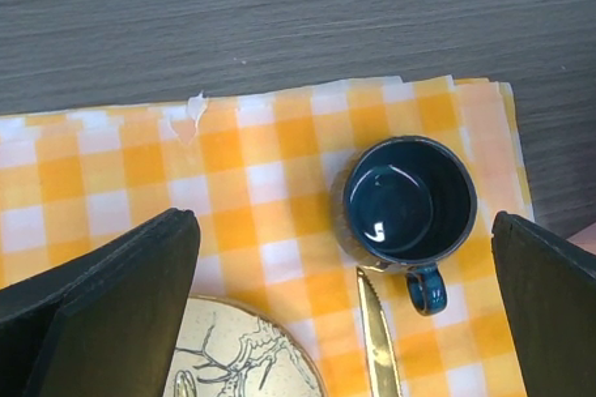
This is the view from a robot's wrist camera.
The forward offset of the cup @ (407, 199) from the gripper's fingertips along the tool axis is 12 cm.
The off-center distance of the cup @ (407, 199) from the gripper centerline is 4 cm right.
